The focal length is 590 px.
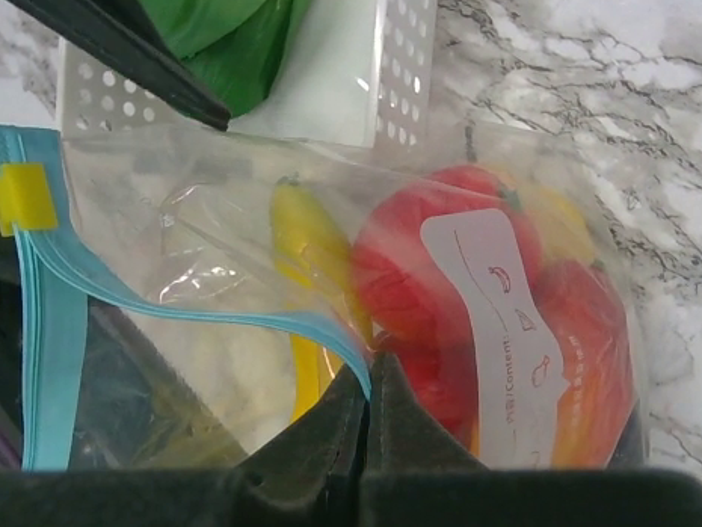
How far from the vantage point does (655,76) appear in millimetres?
282

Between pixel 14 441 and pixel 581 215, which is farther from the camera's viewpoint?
pixel 14 441

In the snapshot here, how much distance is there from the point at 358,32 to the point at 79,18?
0.251m

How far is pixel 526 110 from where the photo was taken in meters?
0.312

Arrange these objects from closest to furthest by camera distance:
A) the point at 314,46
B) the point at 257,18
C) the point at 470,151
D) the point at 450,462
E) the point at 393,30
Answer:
the point at 450,462 < the point at 393,30 < the point at 470,151 < the point at 257,18 < the point at 314,46

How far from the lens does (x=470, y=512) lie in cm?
3.1

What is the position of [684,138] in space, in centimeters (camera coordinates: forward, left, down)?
(27.5, -16.1, -6.1)

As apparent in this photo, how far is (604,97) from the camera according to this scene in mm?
293

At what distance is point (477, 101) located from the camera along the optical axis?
325mm

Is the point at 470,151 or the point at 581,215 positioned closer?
the point at 581,215

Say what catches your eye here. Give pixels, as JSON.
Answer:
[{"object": "blue zipper", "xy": [46, 358]}]

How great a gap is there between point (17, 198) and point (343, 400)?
0.086 meters

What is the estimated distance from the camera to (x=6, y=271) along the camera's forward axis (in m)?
0.150

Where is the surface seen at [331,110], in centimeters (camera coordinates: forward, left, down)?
(36.8, 1.1, -9.3)

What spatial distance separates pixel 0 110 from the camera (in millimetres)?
523

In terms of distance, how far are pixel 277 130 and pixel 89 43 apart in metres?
0.256

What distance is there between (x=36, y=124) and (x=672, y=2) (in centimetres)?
46.5

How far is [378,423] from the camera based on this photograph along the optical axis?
9.5 centimetres
